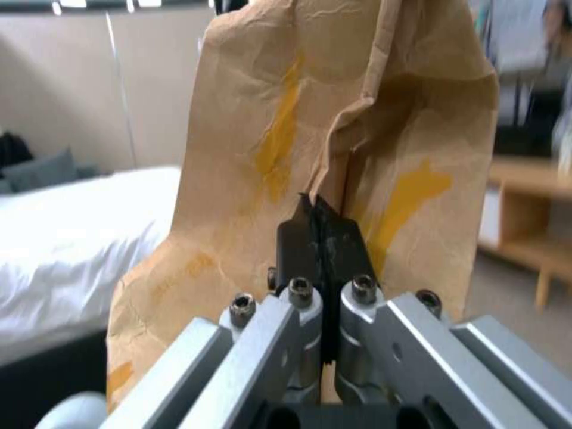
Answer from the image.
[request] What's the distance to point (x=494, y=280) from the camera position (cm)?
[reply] 131.7 cm.
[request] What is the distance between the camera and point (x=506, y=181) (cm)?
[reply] 122.7 cm.
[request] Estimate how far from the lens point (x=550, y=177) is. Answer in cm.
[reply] 108.6 cm.
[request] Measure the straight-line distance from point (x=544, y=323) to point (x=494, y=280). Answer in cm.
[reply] 26.4 cm.
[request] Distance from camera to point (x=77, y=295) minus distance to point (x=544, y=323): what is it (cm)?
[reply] -29.5 cm.
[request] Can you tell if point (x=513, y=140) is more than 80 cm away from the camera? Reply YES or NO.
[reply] YES.
